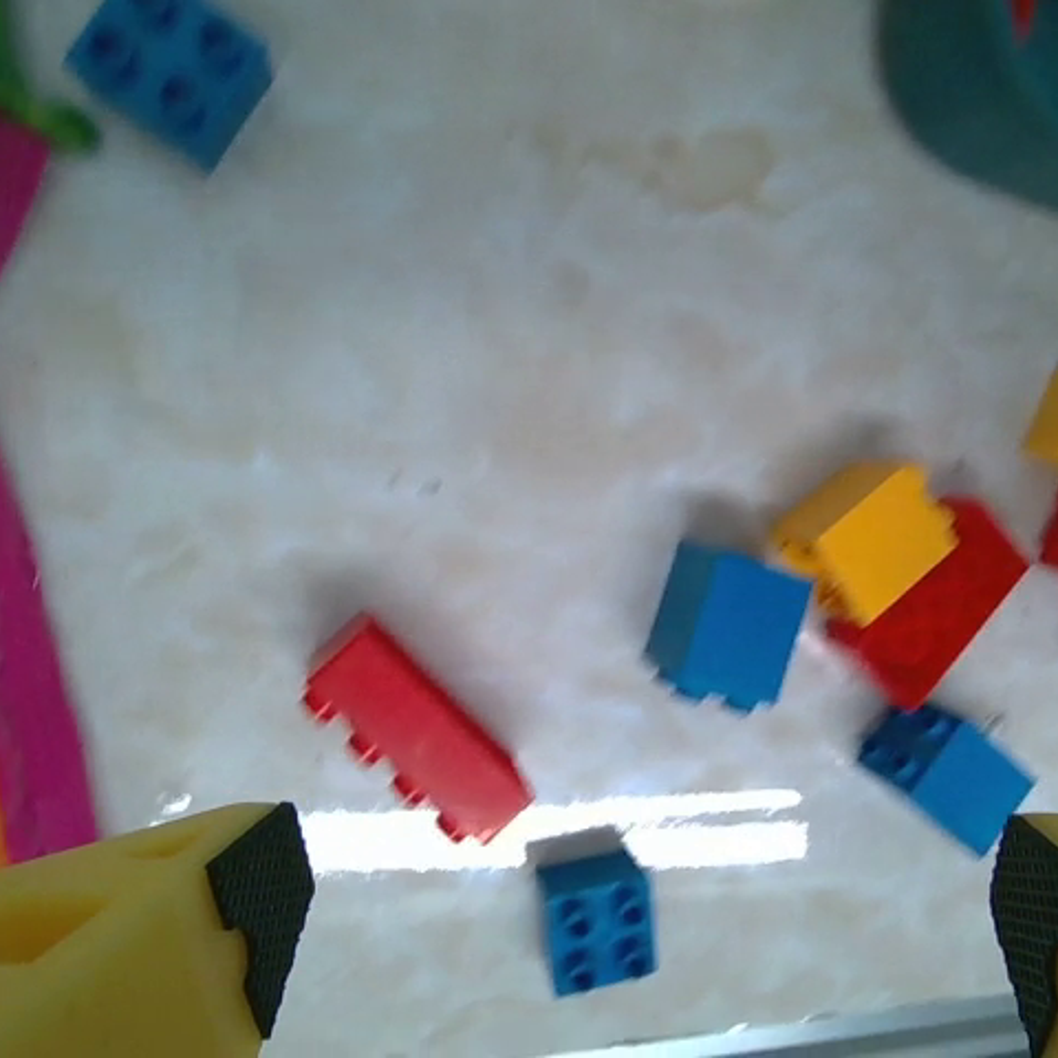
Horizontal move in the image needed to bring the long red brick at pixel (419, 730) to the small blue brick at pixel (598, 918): right.
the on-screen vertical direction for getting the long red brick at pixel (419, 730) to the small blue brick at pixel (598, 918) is down
